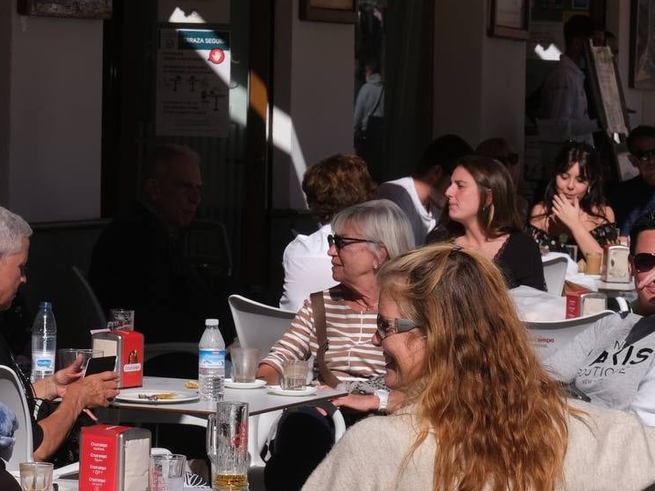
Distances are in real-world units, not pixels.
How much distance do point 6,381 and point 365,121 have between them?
41.4ft

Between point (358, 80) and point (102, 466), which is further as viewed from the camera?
point (358, 80)

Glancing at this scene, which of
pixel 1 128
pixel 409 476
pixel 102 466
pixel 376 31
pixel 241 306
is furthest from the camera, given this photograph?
pixel 376 31

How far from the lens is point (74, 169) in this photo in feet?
49.6

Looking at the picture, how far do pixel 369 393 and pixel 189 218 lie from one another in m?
4.61

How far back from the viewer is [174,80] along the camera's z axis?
703 inches

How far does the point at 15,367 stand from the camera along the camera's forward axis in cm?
875

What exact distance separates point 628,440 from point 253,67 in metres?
12.3

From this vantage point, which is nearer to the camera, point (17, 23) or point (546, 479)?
point (546, 479)

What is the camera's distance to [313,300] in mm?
10956

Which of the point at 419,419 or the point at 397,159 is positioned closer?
the point at 419,419

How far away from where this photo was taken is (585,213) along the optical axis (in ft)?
55.1

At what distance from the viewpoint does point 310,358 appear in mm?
10932

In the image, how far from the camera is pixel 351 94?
19.6 meters

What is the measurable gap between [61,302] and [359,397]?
505 cm

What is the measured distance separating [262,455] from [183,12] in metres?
7.27

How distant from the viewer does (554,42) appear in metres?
27.8

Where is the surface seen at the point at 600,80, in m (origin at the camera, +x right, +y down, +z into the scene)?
(2.09, -1.26, 23.70)

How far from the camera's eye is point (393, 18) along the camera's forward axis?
71.1 feet

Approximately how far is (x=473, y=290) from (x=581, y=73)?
17944mm

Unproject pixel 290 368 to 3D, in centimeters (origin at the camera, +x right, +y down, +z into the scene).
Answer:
(-12, 40, 1009)

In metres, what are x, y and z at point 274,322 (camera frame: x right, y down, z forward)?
(-0.20, 0.29, 11.72)

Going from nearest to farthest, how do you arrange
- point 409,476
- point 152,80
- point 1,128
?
point 409,476
point 1,128
point 152,80
